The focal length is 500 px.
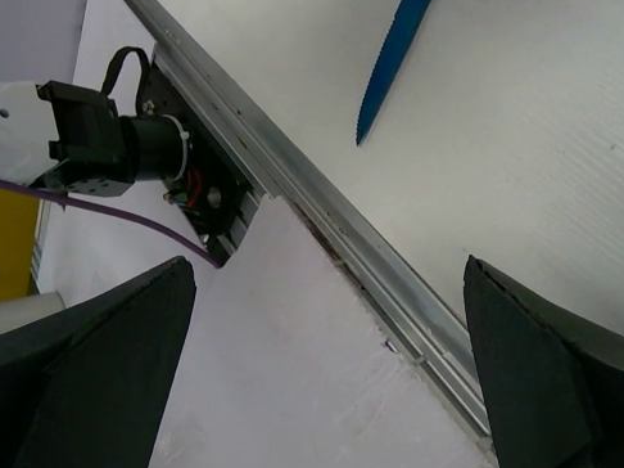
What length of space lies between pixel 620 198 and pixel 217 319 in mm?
394

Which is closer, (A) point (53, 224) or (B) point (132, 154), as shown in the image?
(B) point (132, 154)

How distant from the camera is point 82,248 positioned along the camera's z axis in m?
0.793

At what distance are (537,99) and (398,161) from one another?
0.099 m

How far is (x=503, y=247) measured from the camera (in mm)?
283

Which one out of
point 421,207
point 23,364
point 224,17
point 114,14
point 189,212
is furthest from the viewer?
point 114,14

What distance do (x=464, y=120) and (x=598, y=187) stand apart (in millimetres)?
85

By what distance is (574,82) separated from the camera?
0.792 ft

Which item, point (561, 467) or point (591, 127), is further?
point (591, 127)

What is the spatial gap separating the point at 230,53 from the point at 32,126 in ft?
0.567

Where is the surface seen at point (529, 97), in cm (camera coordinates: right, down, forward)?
(11.7, -7.4, 25.9)

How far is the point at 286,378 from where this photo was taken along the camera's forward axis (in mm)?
447

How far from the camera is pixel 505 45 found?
0.265 meters

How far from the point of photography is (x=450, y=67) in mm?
292

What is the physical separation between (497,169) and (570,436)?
0.222 meters

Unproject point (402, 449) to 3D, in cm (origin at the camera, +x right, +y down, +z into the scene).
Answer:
(6.4, 15.2, 35.6)

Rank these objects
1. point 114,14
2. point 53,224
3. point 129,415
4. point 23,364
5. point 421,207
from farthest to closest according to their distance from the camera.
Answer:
point 53,224
point 114,14
point 421,207
point 129,415
point 23,364

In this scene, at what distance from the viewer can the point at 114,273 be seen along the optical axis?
70.8 cm

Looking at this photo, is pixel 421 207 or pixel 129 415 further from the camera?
pixel 421 207

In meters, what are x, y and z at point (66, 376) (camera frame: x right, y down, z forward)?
(-0.040, 0.023, 0.086)

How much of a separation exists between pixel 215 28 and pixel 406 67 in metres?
0.229

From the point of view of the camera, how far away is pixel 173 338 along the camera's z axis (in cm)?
13.7

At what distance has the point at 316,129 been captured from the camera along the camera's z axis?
0.383 metres
